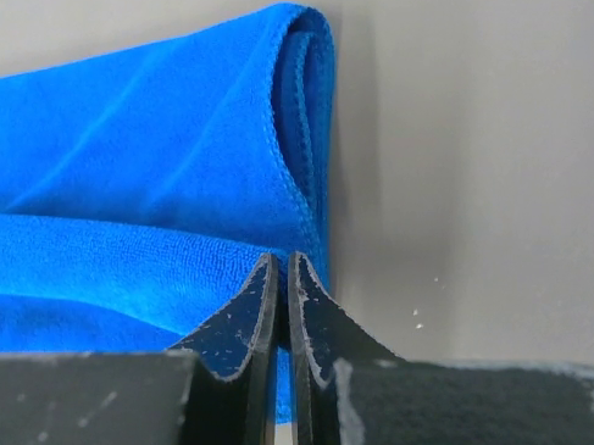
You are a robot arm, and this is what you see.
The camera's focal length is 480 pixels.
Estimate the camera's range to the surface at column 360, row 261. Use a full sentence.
The depth of the surface at column 360, row 261 is 19.3 centimetres.
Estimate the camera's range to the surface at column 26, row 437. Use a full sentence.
The depth of the surface at column 26, row 437 is 3.1 centimetres.
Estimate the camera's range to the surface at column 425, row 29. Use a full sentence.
The depth of the surface at column 425, row 29 is 18.8 centimetres.
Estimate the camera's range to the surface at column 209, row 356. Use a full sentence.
The depth of the surface at column 209, row 356 is 7.5 centimetres.
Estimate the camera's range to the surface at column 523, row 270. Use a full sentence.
The depth of the surface at column 523, row 270 is 17.0 centimetres.
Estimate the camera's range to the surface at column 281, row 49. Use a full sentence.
The depth of the surface at column 281, row 49 is 18.9 centimetres.
